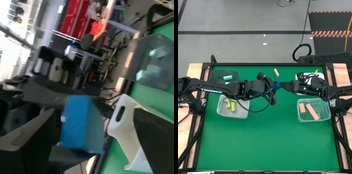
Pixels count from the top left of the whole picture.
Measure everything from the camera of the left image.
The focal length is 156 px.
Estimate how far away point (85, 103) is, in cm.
10.0
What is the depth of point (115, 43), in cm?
352.3
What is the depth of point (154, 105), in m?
0.451
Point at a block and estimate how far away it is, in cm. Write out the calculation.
Location: (79, 122)
Edge pixels: (81, 149), (84, 95)
Size in pixels = sqrt((84 - 81)^2 + (149 - 95)^2) = 54 px
True size ≈ 3.3 cm
Depth = focal length * true size / size in pixels = 156 * 3.3 / 54 = 9.5 cm
